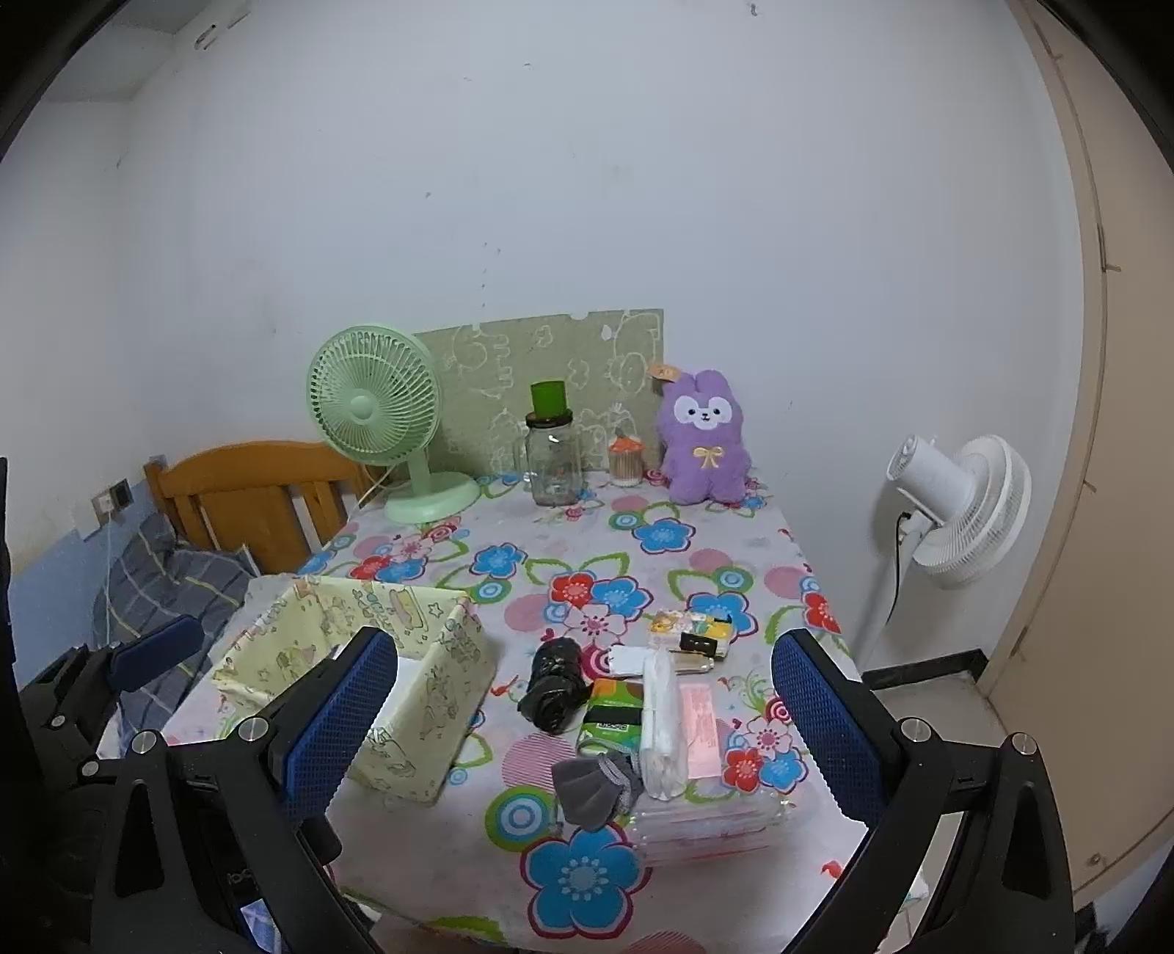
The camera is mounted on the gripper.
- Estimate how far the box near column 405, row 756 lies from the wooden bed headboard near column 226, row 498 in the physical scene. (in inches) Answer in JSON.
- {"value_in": 43.2}
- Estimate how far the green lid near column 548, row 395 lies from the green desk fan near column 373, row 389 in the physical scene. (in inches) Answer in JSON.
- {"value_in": 10.0}
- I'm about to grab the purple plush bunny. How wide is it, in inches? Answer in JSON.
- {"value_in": 4.8}
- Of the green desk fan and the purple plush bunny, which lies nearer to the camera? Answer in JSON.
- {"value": "green desk fan"}
